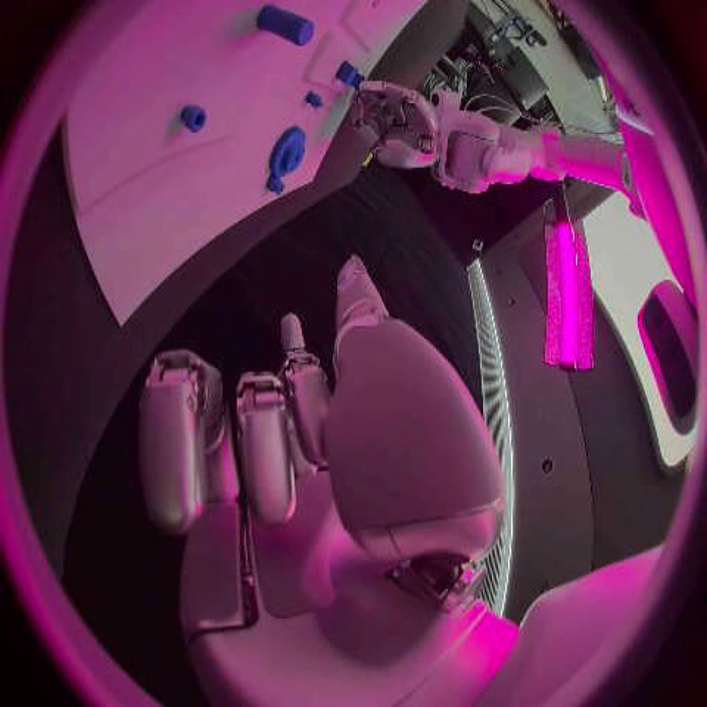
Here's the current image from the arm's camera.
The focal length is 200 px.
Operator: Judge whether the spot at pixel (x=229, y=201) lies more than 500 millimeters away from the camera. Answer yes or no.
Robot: No.
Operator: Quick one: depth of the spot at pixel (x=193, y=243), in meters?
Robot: 0.171 meters.
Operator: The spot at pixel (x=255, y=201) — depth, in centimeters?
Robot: 23.6 centimeters.
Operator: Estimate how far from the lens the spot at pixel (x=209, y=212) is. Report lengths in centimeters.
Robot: 16.7 centimeters.
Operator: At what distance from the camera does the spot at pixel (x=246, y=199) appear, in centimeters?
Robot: 21.5 centimeters.
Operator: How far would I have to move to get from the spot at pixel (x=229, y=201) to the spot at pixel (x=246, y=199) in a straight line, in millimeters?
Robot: 37 millimeters.
